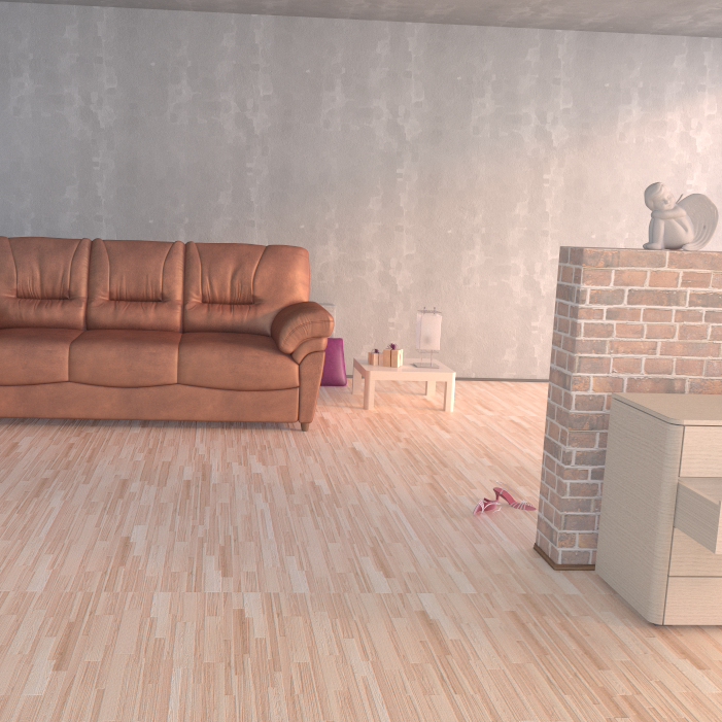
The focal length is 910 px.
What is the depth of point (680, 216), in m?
2.89
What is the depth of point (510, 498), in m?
3.67
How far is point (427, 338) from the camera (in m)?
5.62
